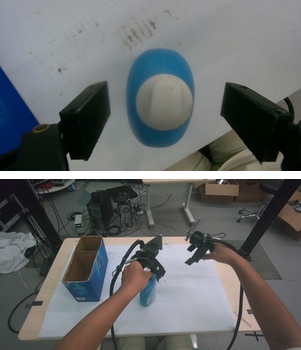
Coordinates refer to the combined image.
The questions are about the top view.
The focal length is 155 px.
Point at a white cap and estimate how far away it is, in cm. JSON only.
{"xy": [163, 102], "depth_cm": 8.0}
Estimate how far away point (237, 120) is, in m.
0.091
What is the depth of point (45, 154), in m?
0.053
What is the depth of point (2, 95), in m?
0.243
